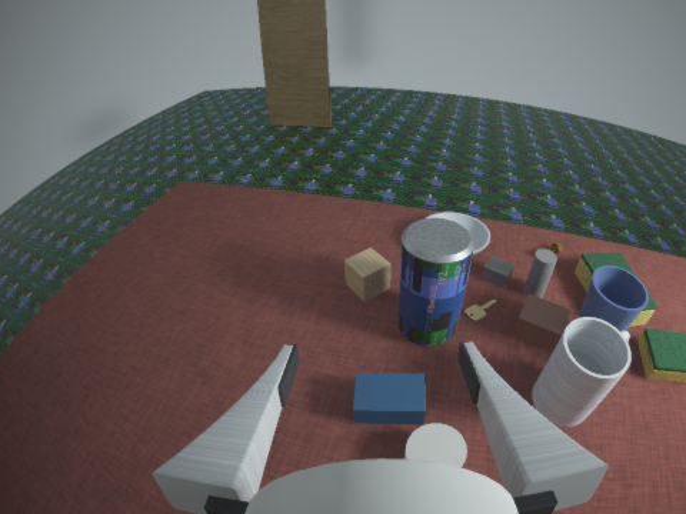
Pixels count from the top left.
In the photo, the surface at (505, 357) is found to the right of the gripper.
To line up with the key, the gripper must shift right.
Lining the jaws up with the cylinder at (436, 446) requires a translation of 4.7 cm right and 12.4 cm down.
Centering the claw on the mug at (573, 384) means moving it 16.0 cm right and 7.7 cm down.
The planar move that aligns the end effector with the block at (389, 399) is 1.0 cm right and 10.6 cm down.
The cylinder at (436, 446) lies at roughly 26.4 cm from the camera.
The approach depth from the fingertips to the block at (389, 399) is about 9.1 cm.
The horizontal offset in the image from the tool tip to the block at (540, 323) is 17.3 cm right.
